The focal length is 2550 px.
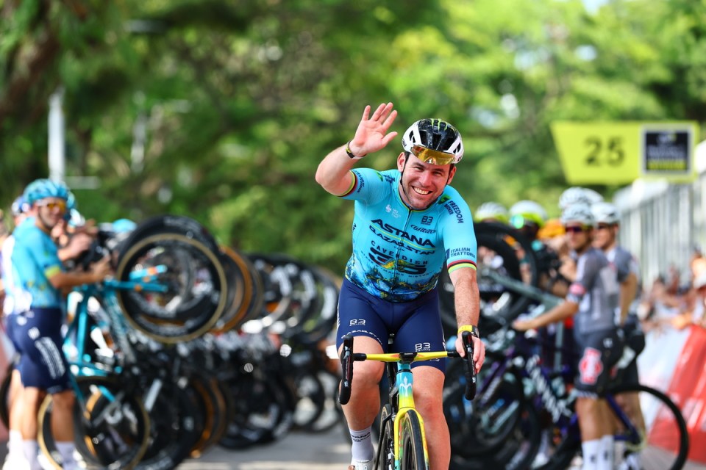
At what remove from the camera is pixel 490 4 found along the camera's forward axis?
6712 cm

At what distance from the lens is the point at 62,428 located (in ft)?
60.5

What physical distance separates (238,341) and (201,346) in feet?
7.07

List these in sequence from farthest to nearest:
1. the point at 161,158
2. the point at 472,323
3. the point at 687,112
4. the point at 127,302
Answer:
1. the point at 687,112
2. the point at 161,158
3. the point at 127,302
4. the point at 472,323

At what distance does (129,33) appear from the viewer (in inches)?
1724

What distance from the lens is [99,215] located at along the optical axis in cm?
4472

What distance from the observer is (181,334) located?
20.2m

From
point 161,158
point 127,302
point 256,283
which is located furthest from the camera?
point 161,158

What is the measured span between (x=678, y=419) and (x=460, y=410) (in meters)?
1.68

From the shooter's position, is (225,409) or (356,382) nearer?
(356,382)

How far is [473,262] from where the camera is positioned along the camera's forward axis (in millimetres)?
12266

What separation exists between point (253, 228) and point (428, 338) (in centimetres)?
5077

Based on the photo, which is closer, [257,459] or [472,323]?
[472,323]

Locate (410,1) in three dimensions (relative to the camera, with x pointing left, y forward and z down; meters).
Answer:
(-1.19, 52.69, -4.82)

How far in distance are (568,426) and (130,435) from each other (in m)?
3.32

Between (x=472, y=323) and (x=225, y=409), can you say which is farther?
(x=225, y=409)

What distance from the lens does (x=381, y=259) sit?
13.1 m

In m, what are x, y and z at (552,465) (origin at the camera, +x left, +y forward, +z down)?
(-1.50, 19.22, 1.74)

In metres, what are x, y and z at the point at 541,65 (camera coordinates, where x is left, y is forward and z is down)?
(-5.06, 68.44, -4.55)

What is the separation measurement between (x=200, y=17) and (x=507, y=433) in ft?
106

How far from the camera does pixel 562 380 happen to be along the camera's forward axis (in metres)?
19.8

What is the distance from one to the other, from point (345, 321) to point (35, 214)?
5.67 meters

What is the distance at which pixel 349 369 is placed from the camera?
39.4 feet
